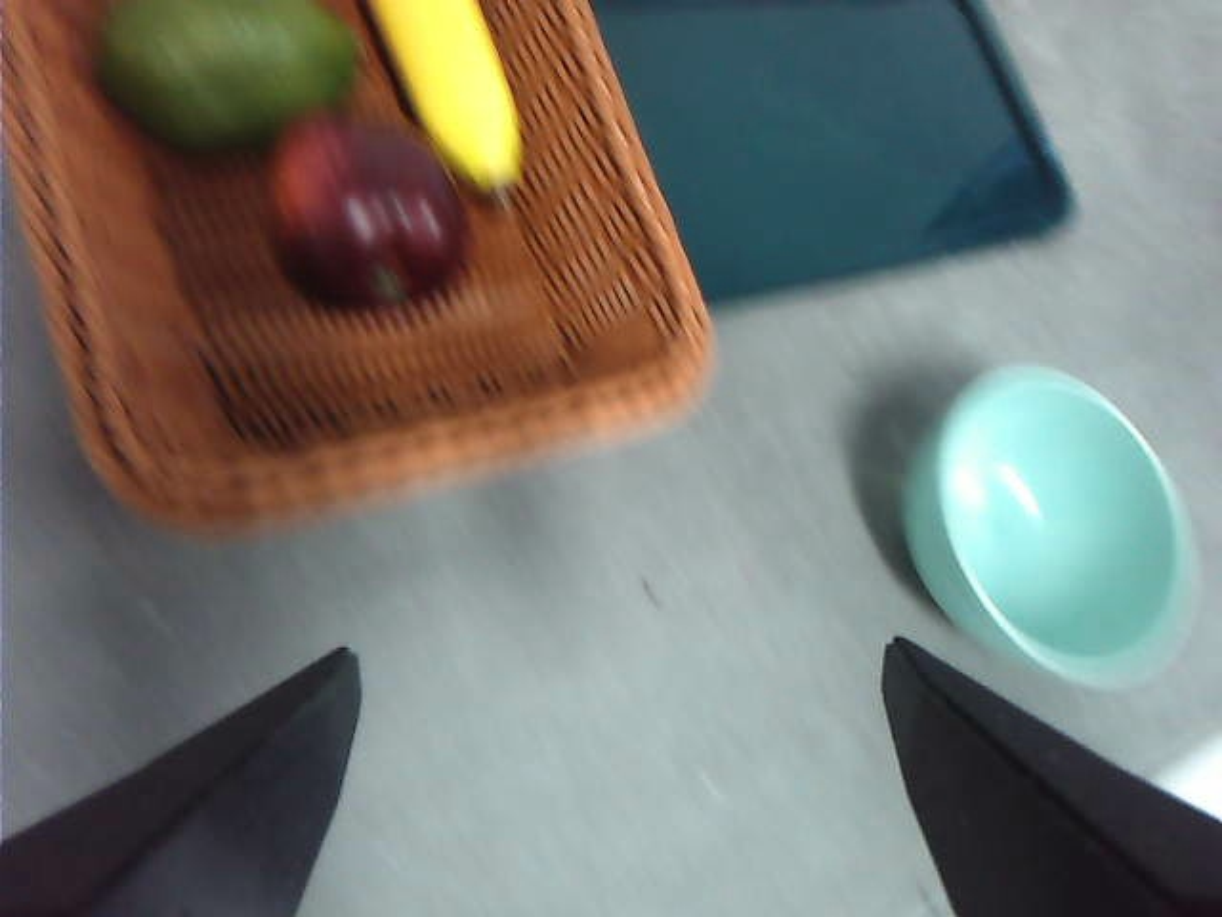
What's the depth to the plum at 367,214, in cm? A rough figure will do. about 27 cm
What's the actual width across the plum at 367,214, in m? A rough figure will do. about 0.06 m
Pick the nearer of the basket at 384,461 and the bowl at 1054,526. the basket
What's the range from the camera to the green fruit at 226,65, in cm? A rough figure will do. about 28 cm
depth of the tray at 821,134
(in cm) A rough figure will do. about 43 cm
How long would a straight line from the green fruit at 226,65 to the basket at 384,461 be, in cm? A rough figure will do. about 14 cm
